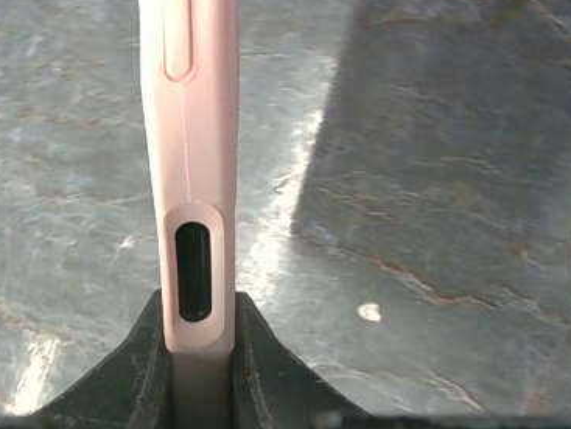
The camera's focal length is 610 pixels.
- the phone located at (190, 78) depth (from camera): 3.1 inches.
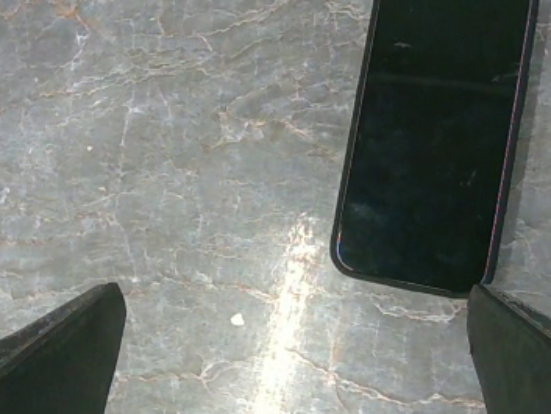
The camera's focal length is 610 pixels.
- the black phone located at (437, 125) depth (from camera): 10.8 inches.
